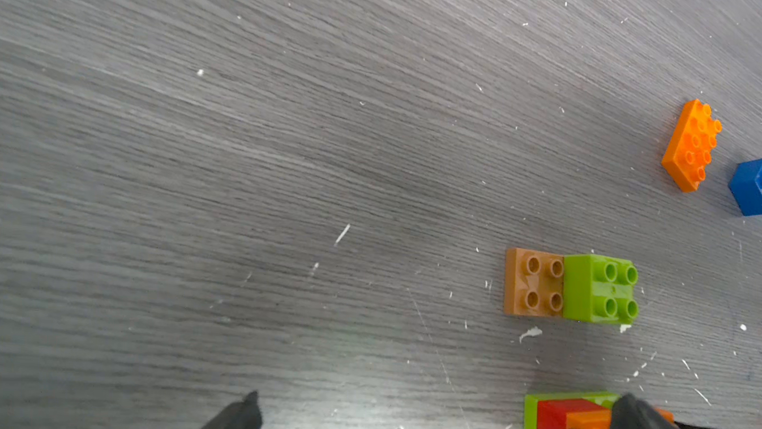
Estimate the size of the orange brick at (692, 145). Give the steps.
True size ≈ 6.6 cm
Edges: (677, 184), (709, 106)
Size in pixels = sqrt((709 - 677)^2 + (184 - 106)^2) = 84 px
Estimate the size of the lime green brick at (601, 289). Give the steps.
True size ≈ 3.7 cm
Edges: (564, 288), (633, 290)
Size in pixels = sqrt((633 - 564)^2 + (290 - 288)^2) = 69 px
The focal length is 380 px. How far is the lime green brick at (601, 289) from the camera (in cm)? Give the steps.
Distance = focal length * true size / size in pixels = 380 * 3.7 / 69 = 20.4 cm
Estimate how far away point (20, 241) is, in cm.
11.9
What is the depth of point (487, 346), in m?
0.192
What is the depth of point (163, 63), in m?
0.143
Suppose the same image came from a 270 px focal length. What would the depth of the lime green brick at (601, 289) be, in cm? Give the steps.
Distance = focal length * true size / size in pixels = 270 * 3.7 / 69 = 14.5 cm
